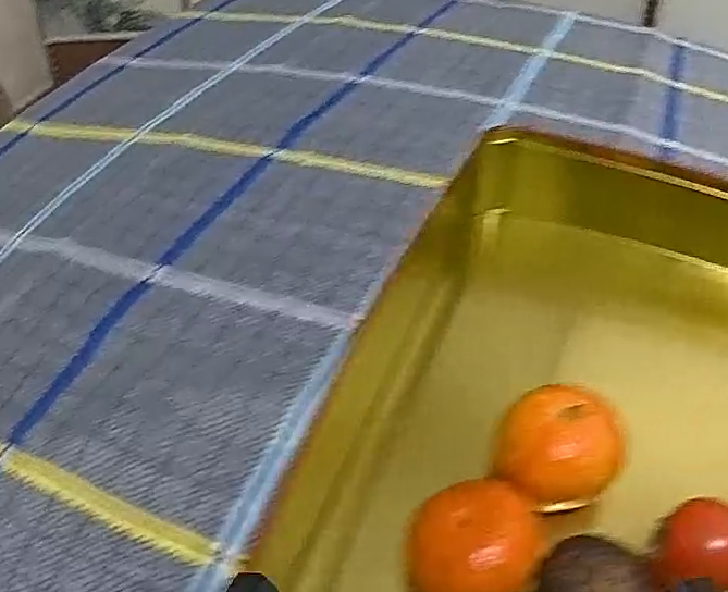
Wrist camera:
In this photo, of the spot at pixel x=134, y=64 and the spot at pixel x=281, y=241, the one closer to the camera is the spot at pixel x=281, y=241.
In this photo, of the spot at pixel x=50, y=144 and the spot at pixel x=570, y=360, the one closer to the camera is the spot at pixel x=570, y=360.
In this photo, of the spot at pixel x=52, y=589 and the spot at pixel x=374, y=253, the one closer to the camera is the spot at pixel x=52, y=589.
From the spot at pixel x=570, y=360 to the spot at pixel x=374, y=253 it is 102 mm.
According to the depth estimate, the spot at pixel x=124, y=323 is 276 mm from the camera.
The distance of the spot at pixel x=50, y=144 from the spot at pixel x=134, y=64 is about 126 mm.
